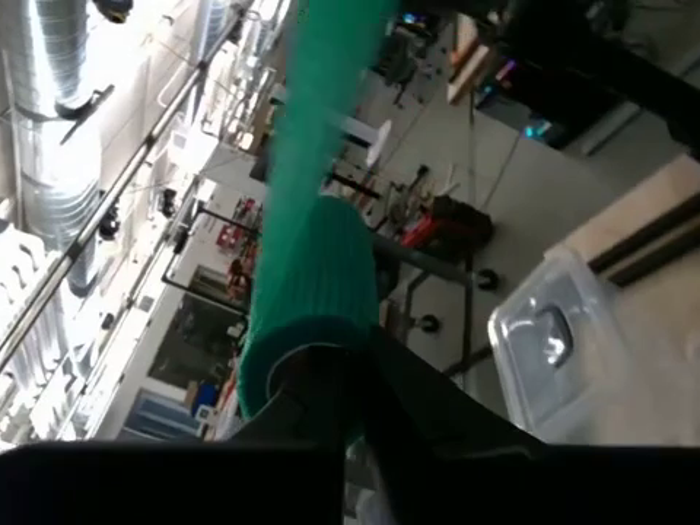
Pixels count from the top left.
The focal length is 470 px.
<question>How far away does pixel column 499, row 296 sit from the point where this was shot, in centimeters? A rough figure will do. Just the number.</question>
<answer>249</answer>
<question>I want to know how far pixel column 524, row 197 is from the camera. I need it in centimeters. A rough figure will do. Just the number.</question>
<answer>267</answer>
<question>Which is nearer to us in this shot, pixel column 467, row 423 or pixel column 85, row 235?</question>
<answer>pixel column 467, row 423</answer>
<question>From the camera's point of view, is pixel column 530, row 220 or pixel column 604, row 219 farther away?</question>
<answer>pixel column 530, row 220</answer>
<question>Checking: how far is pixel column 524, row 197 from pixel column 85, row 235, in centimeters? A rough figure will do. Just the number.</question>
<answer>271</answer>
